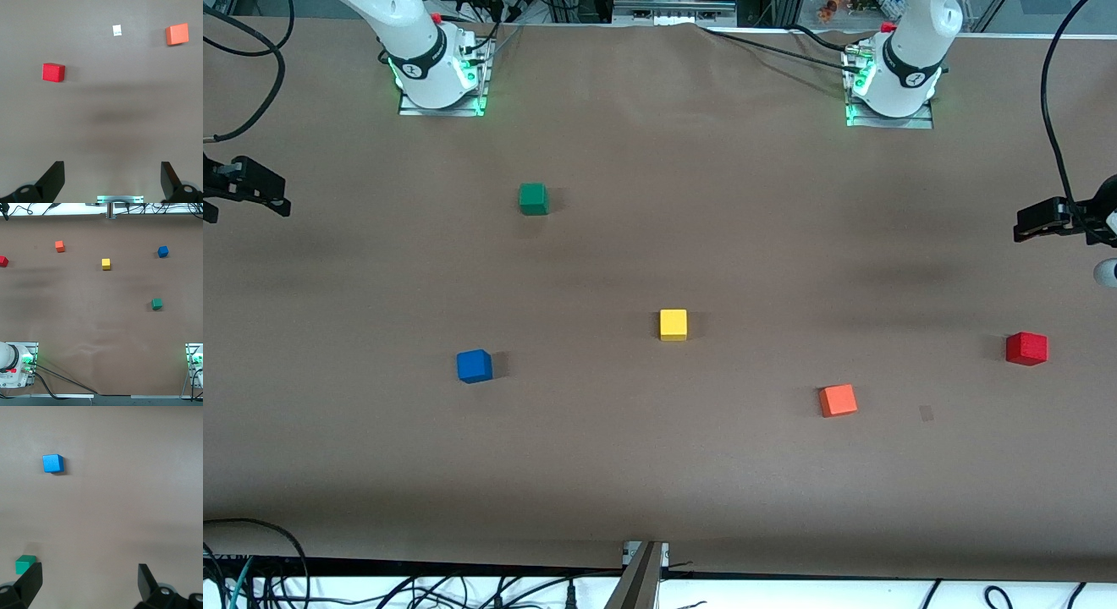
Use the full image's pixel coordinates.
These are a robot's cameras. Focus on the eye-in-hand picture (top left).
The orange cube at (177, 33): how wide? 61 mm wide.
